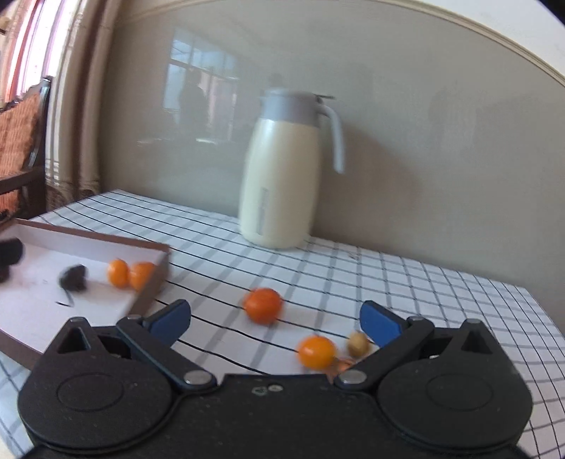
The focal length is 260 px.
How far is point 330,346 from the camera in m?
0.225

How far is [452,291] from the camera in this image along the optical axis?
0.403m

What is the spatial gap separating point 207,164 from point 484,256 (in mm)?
690

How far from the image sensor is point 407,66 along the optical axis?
398 millimetres

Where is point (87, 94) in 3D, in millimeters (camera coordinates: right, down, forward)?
(-547, -418, 522)

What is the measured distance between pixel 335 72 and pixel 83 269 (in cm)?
55.4

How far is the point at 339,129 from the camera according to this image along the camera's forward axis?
39.1cm

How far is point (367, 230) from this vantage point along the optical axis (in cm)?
53.6

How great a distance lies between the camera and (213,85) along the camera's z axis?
52.5cm

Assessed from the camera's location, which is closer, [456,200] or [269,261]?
[269,261]

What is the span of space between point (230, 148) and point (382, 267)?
1.342 ft

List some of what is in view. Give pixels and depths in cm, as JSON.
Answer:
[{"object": "grey lid", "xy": [289, 108], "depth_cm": 38.5}, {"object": "dark round fruit", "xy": [73, 277], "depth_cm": 25.0}, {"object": "small tan fruit", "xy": [358, 344], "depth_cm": 24.4}]

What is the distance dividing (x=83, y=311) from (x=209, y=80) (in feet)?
1.783

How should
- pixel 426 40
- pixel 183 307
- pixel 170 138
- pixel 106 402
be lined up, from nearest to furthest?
pixel 106 402 → pixel 183 307 → pixel 426 40 → pixel 170 138

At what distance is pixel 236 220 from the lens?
0.570m

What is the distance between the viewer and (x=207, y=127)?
1.845ft

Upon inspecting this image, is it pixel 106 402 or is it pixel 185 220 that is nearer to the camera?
pixel 106 402

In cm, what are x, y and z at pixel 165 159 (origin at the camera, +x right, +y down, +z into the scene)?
(-28.8, -20.9, 61.8)
